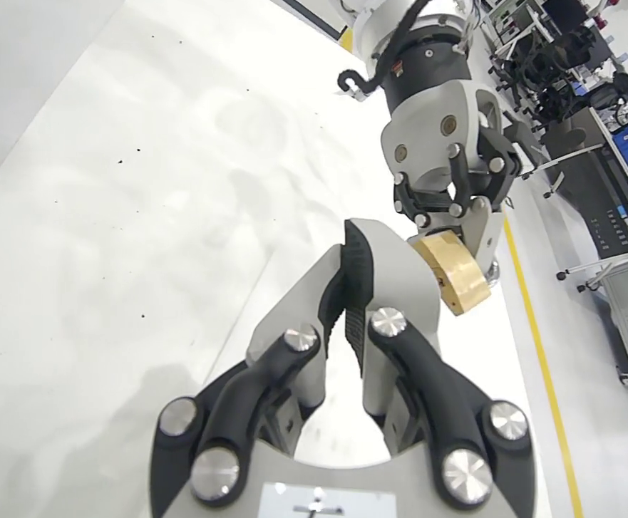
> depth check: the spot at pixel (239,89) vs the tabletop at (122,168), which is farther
That would be the spot at pixel (239,89).
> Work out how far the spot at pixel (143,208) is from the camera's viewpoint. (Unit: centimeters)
28.0 centimeters, roughly.
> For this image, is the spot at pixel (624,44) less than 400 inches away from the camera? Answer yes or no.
yes
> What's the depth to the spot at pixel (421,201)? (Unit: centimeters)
The camera is 23.4 centimeters from the spot at pixel (421,201).
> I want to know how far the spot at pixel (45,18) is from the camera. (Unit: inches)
It's roughly 44.0 inches from the lens.
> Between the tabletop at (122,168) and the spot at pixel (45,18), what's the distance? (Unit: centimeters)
~139.0 centimeters
